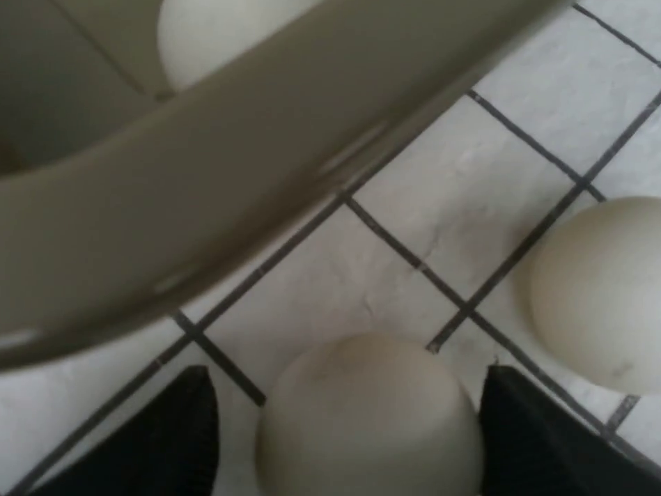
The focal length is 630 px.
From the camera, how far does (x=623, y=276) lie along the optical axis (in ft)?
0.382

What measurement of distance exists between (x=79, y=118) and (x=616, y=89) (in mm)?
138

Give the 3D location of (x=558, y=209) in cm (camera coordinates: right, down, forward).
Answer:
(5.6, -1.0, 15.5)

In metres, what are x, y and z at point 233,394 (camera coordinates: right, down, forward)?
(-0.020, 0.030, 0.131)

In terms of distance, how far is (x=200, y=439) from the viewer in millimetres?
103

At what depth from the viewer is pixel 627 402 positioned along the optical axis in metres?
0.135

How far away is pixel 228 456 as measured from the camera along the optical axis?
0.126 m

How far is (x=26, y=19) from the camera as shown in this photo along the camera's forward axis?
15.9 centimetres

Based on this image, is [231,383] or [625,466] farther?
[231,383]

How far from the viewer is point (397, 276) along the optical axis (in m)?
0.144

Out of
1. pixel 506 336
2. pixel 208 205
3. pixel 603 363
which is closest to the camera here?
pixel 208 205

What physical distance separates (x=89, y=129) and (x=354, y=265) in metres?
0.069

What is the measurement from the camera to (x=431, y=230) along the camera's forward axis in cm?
15.0

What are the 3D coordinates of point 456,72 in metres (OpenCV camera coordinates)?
(0.012, -0.017, 0.061)

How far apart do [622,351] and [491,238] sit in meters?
0.043

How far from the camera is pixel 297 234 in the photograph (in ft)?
0.478

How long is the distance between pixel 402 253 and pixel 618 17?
0.101 m

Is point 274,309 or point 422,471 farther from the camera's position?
point 274,309

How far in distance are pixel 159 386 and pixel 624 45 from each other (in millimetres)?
153

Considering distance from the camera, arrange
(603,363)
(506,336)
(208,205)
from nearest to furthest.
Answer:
(208,205) → (603,363) → (506,336)

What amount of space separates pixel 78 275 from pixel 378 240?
0.103 m

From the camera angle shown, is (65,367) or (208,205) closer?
(208,205)

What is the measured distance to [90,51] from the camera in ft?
0.516
